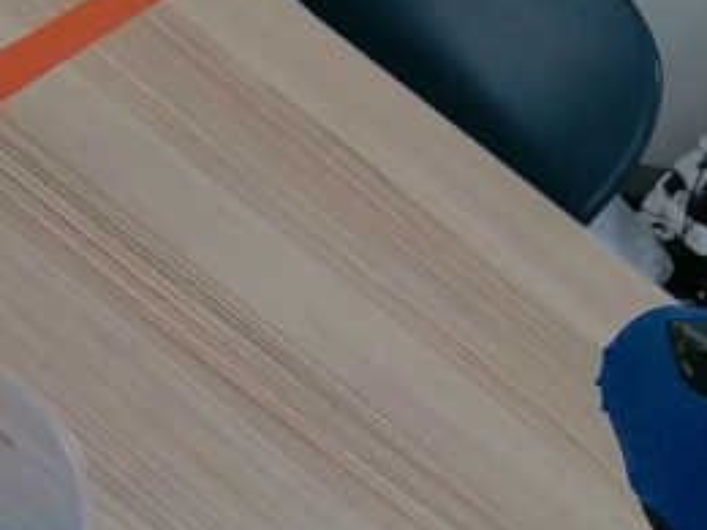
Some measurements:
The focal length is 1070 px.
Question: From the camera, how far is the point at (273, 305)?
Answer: 17.1 inches

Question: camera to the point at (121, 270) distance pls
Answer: 16.0 inches

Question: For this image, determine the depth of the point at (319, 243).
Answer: 18.5 inches

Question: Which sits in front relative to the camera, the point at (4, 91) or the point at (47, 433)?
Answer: The point at (47, 433)

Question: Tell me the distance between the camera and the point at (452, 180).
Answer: 21.4 inches

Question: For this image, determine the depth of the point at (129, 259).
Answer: 16.2 inches

